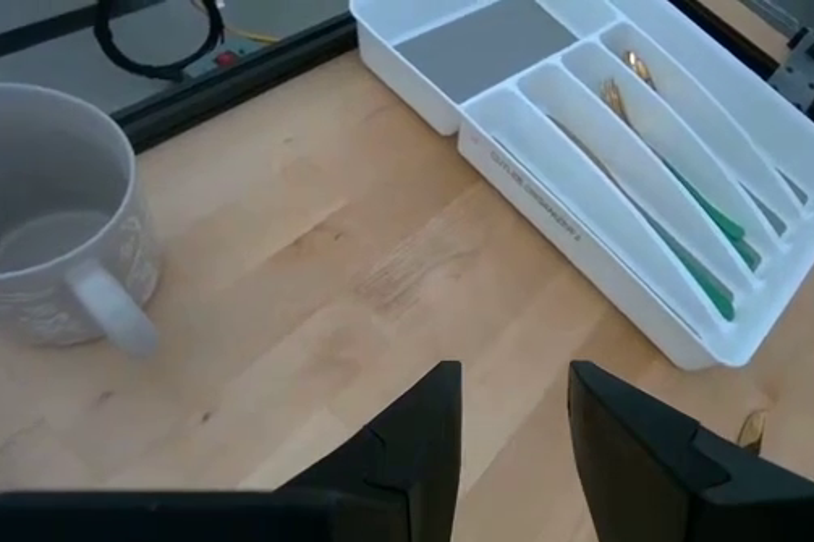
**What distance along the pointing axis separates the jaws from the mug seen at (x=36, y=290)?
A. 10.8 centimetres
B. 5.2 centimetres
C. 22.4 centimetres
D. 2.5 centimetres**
A. 10.8 centimetres

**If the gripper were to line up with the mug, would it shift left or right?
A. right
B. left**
B. left

